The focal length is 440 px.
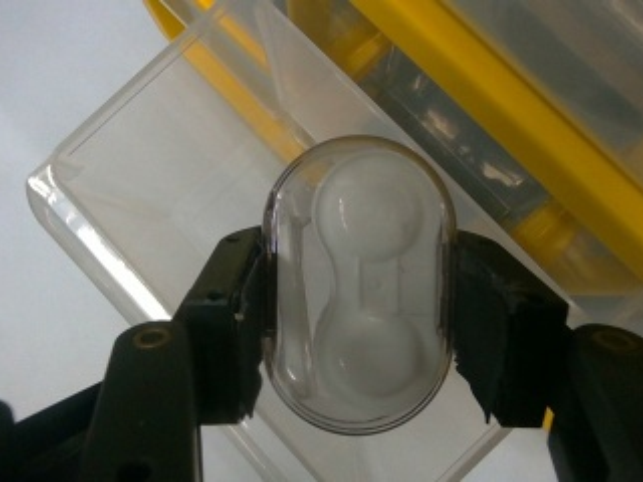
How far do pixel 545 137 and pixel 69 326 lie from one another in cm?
30.5

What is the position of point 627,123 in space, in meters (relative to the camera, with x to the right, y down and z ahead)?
(0.062, -0.024, 0.090)

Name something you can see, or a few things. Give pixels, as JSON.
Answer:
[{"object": "open drawer", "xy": [147, 169]}, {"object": "clear oval capsule case", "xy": [358, 288]}]

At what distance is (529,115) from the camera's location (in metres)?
0.093

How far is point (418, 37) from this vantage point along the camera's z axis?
0.098 m

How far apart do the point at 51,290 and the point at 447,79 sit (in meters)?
0.296

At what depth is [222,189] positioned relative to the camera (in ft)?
0.990

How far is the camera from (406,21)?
0.320 feet

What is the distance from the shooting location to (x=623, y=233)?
0.092m

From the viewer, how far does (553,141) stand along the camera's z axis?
3.65 inches

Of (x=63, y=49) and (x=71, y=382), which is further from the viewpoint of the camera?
(x=63, y=49)

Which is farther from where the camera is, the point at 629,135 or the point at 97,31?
the point at 97,31

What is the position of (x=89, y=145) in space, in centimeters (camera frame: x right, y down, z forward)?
(-5.9, -2.4, 10.9)

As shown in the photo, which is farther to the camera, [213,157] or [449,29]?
[213,157]

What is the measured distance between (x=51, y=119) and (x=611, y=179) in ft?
1.115

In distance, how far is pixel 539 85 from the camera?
9.3 cm

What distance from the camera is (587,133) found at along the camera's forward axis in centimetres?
9.1

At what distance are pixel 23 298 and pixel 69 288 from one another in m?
0.032
